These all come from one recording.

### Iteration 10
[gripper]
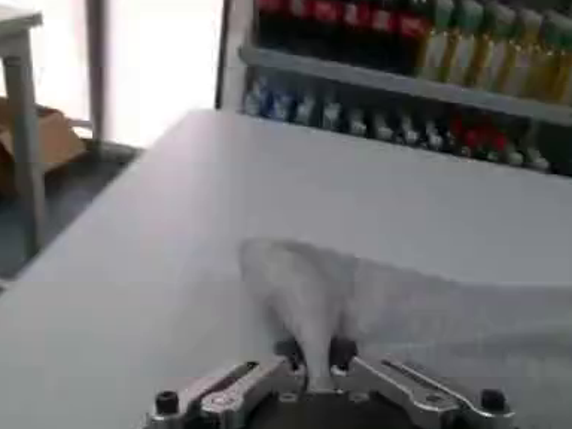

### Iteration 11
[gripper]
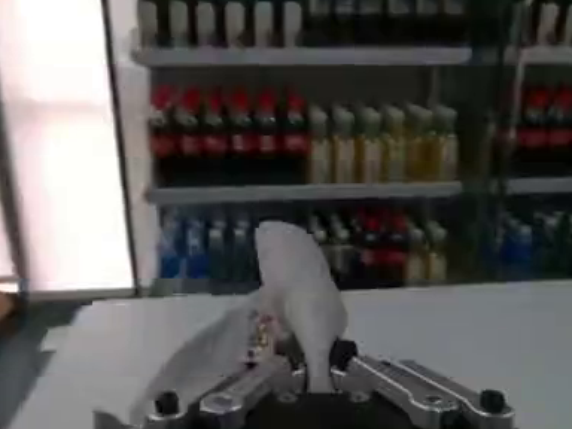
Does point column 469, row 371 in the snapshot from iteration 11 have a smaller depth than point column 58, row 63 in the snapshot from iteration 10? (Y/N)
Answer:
Y

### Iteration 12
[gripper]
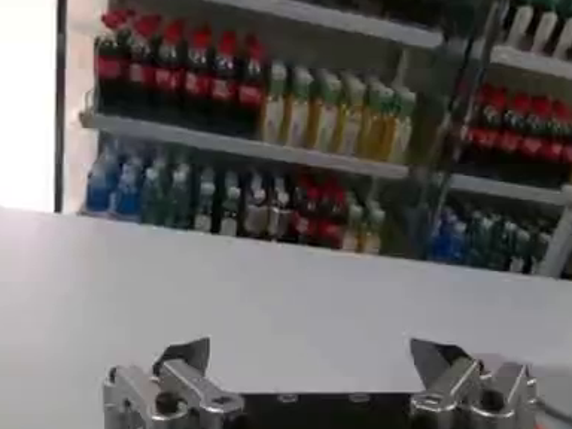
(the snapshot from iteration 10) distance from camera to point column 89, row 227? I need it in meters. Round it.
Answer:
0.33 m
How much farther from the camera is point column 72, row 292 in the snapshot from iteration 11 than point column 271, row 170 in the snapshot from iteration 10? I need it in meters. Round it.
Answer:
1.64 m
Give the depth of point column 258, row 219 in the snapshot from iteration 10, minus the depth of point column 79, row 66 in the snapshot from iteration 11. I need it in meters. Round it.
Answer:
-1.44 m
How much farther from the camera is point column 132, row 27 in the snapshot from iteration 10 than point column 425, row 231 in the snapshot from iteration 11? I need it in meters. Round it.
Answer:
0.41 m
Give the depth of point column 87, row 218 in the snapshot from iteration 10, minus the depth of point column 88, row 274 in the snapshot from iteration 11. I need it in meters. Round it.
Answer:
-1.74 m
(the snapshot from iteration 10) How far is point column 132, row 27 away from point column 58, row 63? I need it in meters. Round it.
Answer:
0.37 m
